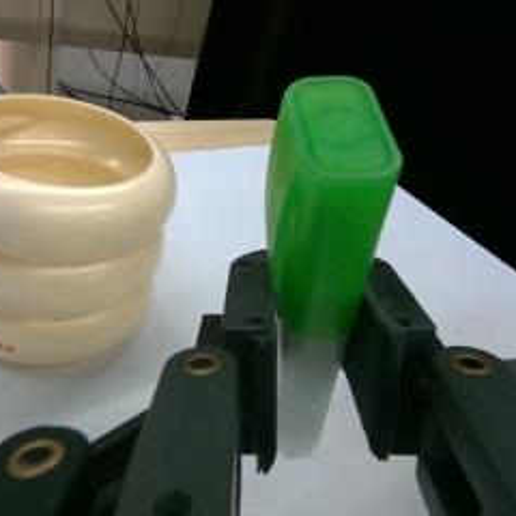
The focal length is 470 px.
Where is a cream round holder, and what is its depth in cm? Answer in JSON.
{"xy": [52, 314], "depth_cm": 20.2}
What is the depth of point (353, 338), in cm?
9.3
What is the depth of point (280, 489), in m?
0.220
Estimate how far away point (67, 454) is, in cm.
5.7
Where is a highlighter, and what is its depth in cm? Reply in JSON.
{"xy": [334, 153], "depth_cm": 7.1}
